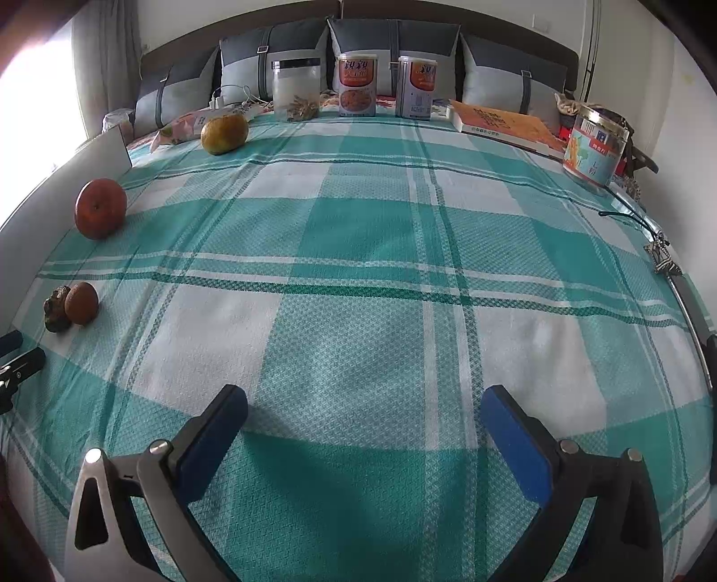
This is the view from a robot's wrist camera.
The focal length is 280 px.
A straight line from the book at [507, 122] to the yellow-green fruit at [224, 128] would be 46.0 cm long.
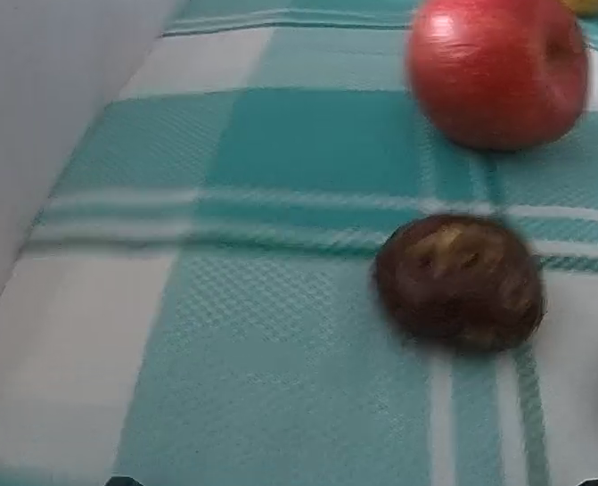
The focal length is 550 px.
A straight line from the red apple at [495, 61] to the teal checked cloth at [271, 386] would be 11.9 cm long.
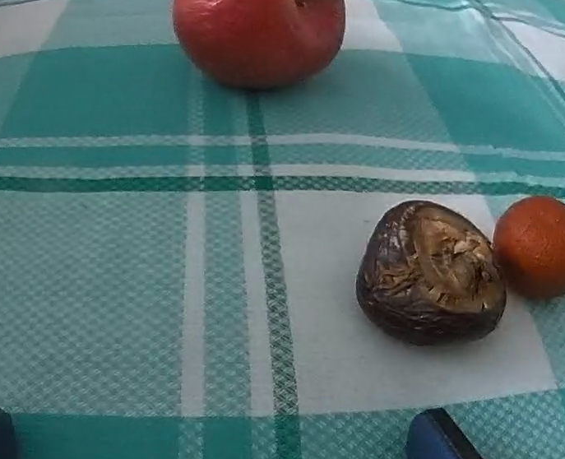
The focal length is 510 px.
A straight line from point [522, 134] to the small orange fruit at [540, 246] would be 9.3 cm long.
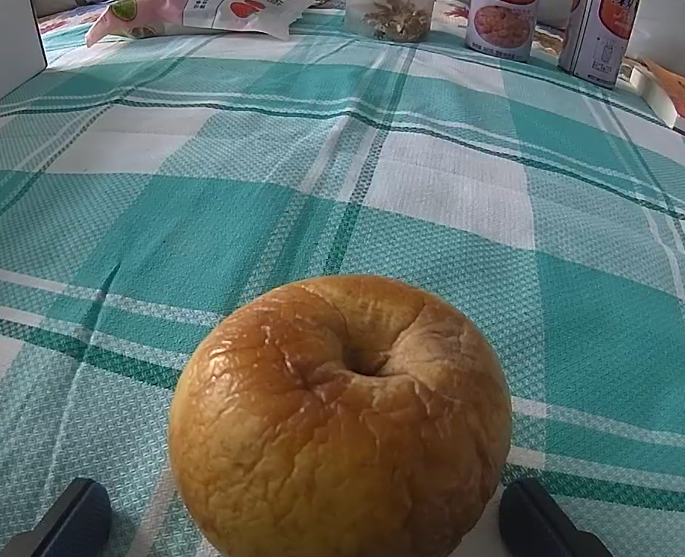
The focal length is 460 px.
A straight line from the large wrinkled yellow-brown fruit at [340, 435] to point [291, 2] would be 48.1 cm long.
